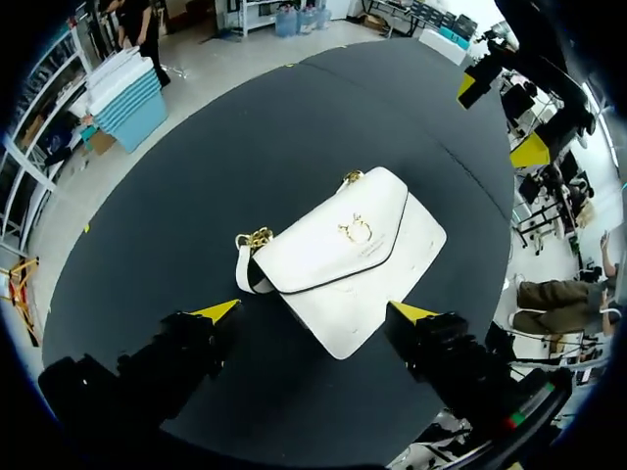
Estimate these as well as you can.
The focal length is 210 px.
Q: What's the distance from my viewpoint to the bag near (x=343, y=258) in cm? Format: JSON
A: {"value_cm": 20.3}
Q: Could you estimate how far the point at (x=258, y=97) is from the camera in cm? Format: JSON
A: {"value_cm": 34.5}
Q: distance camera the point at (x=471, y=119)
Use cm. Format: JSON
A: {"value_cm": 47.0}
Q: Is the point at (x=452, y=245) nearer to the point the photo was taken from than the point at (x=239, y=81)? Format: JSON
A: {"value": true}
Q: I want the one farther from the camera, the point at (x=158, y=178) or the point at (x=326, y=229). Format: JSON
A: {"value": "point at (x=158, y=178)"}
